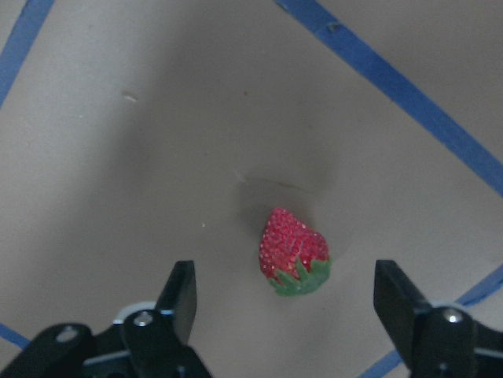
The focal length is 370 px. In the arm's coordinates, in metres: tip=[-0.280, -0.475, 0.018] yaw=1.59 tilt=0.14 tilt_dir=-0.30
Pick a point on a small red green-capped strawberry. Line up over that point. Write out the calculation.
Small red green-capped strawberry: pixel (292, 253)
Spot straight below the gripper: (284, 276)
Offset right in the picture ≈ 0.004 m
Offset up in the picture ≈ 0.010 m
Picture right, in the arm's axes = (cos(yaw), sin(yaw)) = (cos(1.59), sin(1.59)) = (-0.019, 1.000)
Picture up, in the arm's axes = (-sin(yaw), cos(yaw)) = (-1.000, -0.019)
Move = offset right * picture right + offset up * picture up = 0.004 * (-0.019, 1.000) + 0.010 * (-1.000, -0.019) = (-0.010, 0.004) m
Goal = tip + move = (-0.280, -0.475) + (-0.010, 0.004) = (-0.290, -0.471) m
Length of the move = sqrt((-0.010)^2 + 0.004^2) = 0.011 m
Already lined up (within 0.02 m)? 0.011 < 0.02, so yes
